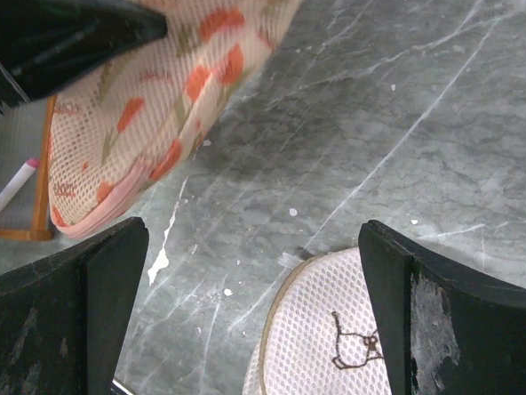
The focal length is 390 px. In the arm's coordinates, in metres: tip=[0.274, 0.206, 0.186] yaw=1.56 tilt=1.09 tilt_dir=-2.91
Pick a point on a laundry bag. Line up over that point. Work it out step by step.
Laundry bag: pixel (136, 114)
Spot straight below the gripper: (353, 236)
Gap right in the picture ≈ -0.077 m
Gap up in the picture ≈ 0.062 m
Picture right, in the arm's axes = (cos(yaw), sin(yaw)) = (cos(1.56), sin(1.56)) = (0.011, 1.000)
Picture up, in the arm's axes = (-sin(yaw), cos(yaw)) = (-1.000, 0.011)
Move = gap right × picture right + gap up × picture up = -0.077 × (0.011, 1.000) + 0.062 × (-1.000, 0.011) = (-0.063, -0.076) m
Target = tip + move = (0.274, 0.206) + (-0.063, -0.076) = (0.211, 0.130) m
Distance to move = √((-0.063)² + (-0.076)²) = 0.099 m
Already lined up (within 0.02 m)? 0.099 ≥ 0.02, so no
